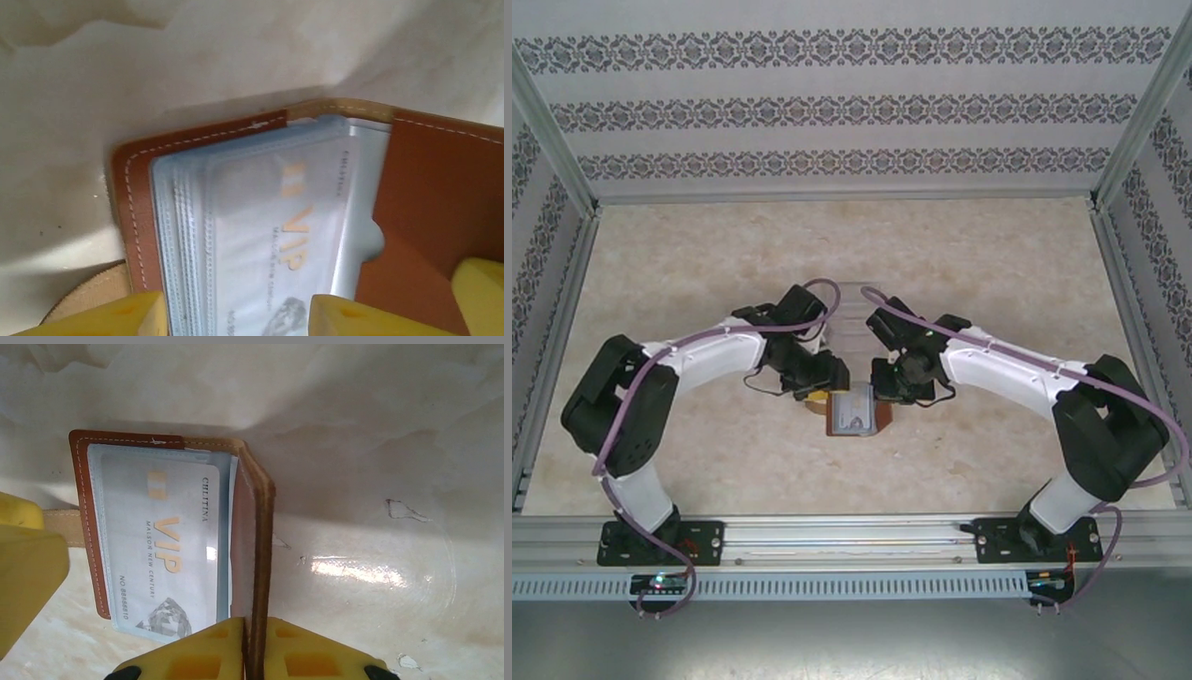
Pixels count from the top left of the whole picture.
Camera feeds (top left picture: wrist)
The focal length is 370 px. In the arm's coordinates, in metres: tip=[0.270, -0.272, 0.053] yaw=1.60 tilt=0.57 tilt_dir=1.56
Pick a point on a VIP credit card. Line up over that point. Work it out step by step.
VIP credit card: pixel (269, 230)
Spot straight below the gripper: (190, 252)
Gap right in the image ≈ 0.027 m
Gap up in the image ≈ 0.001 m
Image right, in the arm's axes = (cos(yaw), sin(yaw)) = (cos(1.60), sin(1.60)) = (-0.029, 1.000)
Image up, in the arm's axes = (-sin(yaw), cos(yaw)) = (-1.000, -0.029)
Move = gap right × image right + gap up × image up = 0.027 × (-0.029, 1.000) + 0.001 × (-1.000, -0.029) = (-0.002, 0.027) m
New position = tip + move = (0.270, -0.272) + (-0.002, 0.027) = (0.268, -0.245) m
Distance to move = √((-0.002)² + 0.027²) = 0.027 m
Lined up before moving (within 0.02 m)? 0.027 ≥ 0.02, so no
